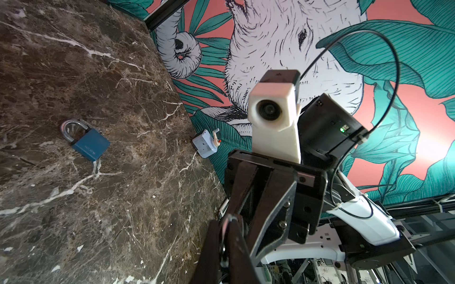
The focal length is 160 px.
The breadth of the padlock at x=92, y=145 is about 4 centimeters.
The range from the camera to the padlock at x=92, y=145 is 28 centimeters.
